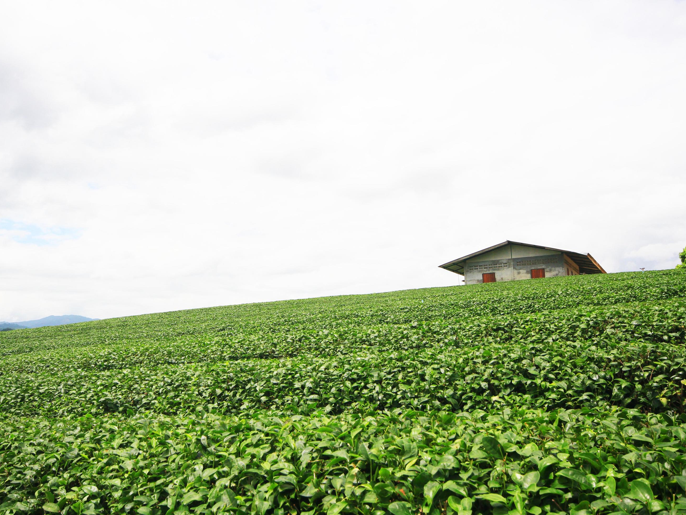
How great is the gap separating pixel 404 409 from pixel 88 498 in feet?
11.8

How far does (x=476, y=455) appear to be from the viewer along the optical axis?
9.23 ft

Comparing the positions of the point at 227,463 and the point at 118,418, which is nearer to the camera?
the point at 227,463

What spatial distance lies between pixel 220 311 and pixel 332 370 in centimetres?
2774

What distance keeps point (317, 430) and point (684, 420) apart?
3514 mm

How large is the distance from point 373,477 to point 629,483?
169 cm

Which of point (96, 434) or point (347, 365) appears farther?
point (347, 365)

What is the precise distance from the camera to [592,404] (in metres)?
4.98

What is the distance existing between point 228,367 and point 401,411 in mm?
4524

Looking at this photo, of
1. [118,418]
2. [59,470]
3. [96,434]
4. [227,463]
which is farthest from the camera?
[118,418]

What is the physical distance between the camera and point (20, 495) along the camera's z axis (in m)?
3.45

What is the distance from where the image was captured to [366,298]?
29.3 metres

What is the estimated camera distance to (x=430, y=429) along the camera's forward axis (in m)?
3.63

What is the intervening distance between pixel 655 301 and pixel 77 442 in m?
15.2

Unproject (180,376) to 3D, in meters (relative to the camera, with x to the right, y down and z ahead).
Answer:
(-3.74, 2.74, 8.19)

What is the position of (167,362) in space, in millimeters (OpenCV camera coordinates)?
(-5568, 3342, 11300)

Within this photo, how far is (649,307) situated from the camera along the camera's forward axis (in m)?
8.62

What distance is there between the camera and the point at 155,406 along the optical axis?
23.3ft

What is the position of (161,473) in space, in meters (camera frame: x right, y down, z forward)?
(-1.72, 2.05, 3.37)

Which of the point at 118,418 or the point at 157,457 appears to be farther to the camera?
the point at 118,418

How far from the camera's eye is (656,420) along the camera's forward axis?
348cm

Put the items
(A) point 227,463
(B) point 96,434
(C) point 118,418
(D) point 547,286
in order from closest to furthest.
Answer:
(A) point 227,463 < (B) point 96,434 < (C) point 118,418 < (D) point 547,286

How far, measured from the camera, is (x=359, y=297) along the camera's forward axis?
31226 millimetres
